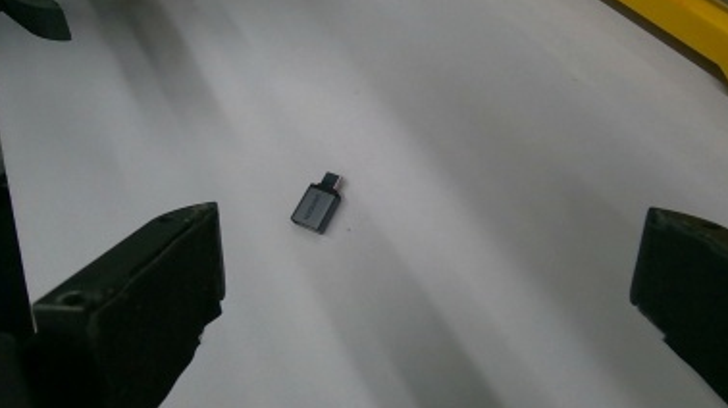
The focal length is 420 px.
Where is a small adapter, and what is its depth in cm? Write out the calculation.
Position in the image: (320, 199)
Opposite edges: (306, 226), (333, 173)
Apparent size = sqrt((333 - 306)^2 + (226 - 173)^2) = 59 px
Physical size: about 2.7 cm
Depth = focal length * physical size / apparent size = 420 * 2.7 / 59 = 19.2 cm
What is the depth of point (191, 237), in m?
0.073
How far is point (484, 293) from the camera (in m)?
0.158
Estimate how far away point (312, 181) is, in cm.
19.1
